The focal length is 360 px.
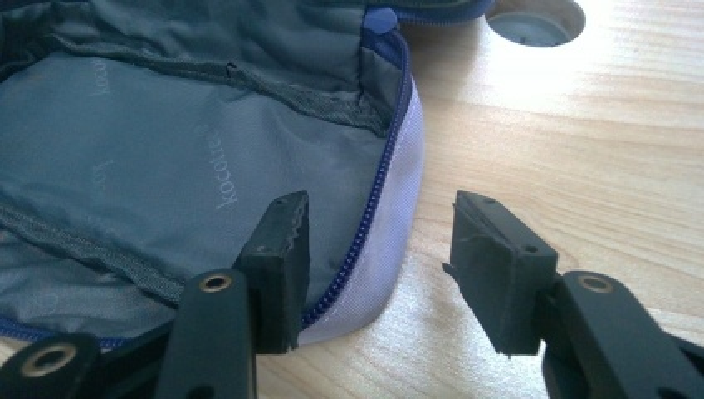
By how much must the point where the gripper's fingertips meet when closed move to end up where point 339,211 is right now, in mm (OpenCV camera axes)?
(-13, -2, 8)

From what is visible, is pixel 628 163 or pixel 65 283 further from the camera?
pixel 628 163

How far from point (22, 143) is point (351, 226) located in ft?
0.500

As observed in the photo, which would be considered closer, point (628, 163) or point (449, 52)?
point (628, 163)

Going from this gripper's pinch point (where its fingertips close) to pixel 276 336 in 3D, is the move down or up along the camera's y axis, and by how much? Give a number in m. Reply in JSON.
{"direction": "down", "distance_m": 0.021}

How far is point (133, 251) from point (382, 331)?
0.278 feet

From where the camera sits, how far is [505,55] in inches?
6.89

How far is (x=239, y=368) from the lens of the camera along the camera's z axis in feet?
0.167

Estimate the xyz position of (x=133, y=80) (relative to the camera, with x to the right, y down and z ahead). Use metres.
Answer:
(-0.104, -0.057, 0.171)

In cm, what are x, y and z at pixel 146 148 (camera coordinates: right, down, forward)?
(-8.7, -2.1, 15.3)

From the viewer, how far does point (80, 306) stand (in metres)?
0.106

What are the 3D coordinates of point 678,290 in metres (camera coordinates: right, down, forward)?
(0.108, 0.030, 0.118)

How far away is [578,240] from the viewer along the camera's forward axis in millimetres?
129

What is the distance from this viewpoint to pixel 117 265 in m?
0.111

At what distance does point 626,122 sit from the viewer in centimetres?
15.1

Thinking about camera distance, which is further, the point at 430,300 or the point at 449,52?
the point at 449,52

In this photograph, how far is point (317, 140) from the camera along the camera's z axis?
14.9 centimetres

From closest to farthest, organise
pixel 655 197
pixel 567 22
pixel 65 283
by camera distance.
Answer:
1. pixel 65 283
2. pixel 655 197
3. pixel 567 22

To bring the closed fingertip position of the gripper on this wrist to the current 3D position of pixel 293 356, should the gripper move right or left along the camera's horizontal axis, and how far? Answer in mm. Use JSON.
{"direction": "left", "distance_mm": 28}

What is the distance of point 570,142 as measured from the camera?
0.149 metres

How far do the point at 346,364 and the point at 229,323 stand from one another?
6.7cm

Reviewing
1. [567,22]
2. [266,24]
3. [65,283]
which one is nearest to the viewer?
[65,283]

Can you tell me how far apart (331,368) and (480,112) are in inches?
4.75

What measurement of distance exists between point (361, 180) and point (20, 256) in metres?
0.119

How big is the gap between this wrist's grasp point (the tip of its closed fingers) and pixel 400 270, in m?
0.026

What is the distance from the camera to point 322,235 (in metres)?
0.114
